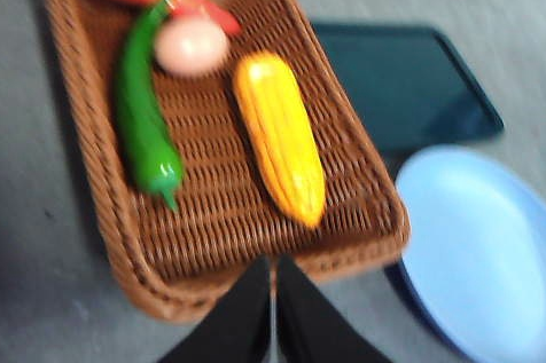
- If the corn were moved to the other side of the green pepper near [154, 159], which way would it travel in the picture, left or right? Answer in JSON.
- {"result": "left"}
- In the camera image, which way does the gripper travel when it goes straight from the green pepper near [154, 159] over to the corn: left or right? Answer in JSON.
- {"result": "right"}
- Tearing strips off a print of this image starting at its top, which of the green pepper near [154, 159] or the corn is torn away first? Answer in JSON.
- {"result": "the corn"}
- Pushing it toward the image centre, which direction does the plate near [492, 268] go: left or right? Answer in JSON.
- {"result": "left"}
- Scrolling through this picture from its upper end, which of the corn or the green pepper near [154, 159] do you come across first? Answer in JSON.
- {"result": "the corn"}
